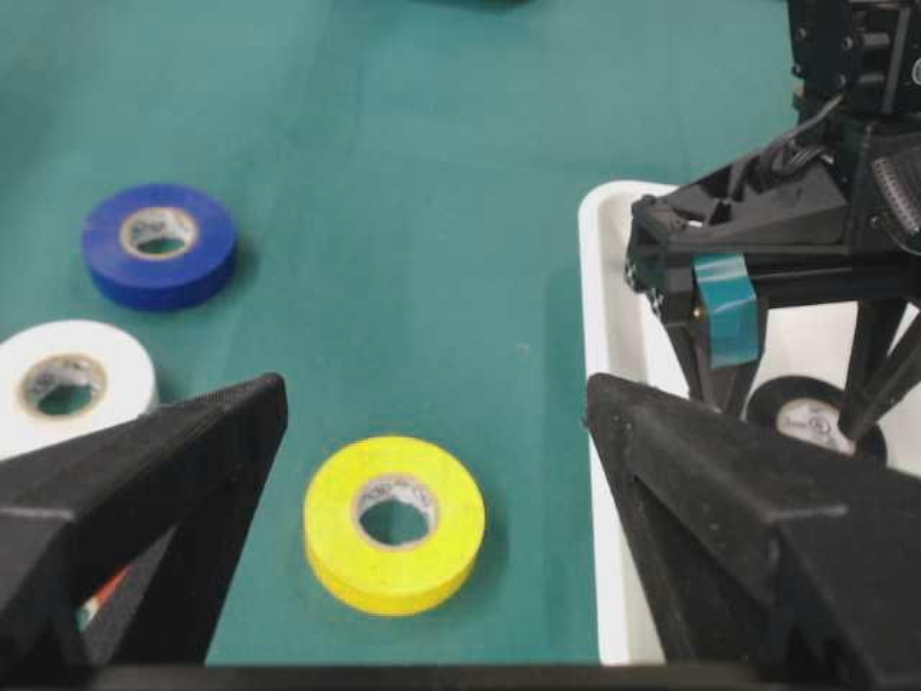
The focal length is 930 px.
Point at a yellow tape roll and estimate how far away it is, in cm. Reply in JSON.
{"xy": [405, 579], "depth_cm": 35.9}
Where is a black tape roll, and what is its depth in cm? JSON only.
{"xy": [797, 406], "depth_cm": 43.6}
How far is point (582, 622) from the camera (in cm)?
37.6
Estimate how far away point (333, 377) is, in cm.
43.6
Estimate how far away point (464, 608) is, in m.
0.373
